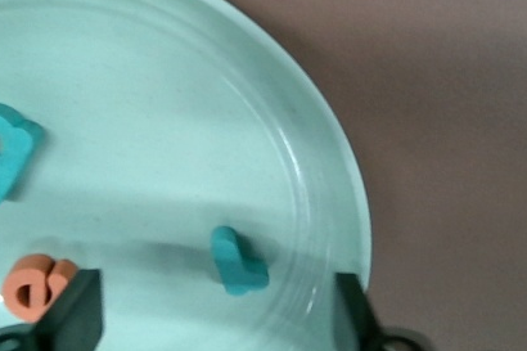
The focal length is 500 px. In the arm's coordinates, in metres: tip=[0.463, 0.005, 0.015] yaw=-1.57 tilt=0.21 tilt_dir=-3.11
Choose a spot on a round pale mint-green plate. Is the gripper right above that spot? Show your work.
Round pale mint-green plate: pixel (187, 127)
Spot straight below the gripper: (222, 271)
Gap right in the image: about -0.010 m
Gap up in the image: about 0.052 m
Image right, in the arm's axes = (cos(yaw), sin(yaw)) = (cos(-1.57), sin(-1.57)) = (0.001, -1.000)
Image up, in the arm's axes = (-sin(yaw), cos(yaw)) = (1.000, 0.001)
Move = gap right * image right + gap up * image up = -0.010 * (0.001, -1.000) + 0.052 * (1.000, 0.001) = (0.052, 0.010) m
Target = tip + move = (0.463, 0.005) + (0.052, 0.010) = (0.515, 0.015) m
Distance to move = sqrt(0.052^2 + 0.010^2) = 0.053 m
Lined up (within 0.02 m)? 0.053 >= 0.02, so no
